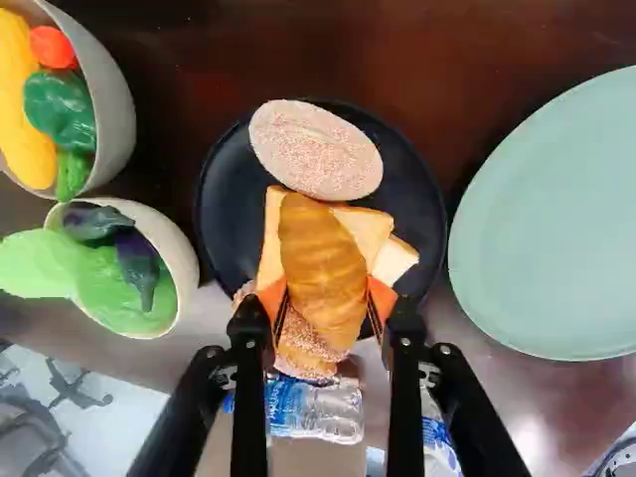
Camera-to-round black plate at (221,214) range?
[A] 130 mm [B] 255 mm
[B]

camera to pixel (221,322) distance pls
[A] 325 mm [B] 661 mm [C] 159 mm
[A]

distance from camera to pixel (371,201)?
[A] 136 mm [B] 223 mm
[B]

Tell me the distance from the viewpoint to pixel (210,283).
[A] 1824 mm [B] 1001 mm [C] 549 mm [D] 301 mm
[D]

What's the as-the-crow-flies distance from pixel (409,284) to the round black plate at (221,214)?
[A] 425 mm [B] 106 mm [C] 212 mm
[C]

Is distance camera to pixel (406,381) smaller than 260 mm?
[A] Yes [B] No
[A]

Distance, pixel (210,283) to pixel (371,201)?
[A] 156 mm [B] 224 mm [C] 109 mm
[B]

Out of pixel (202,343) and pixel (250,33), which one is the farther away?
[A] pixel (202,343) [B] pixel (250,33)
[A]

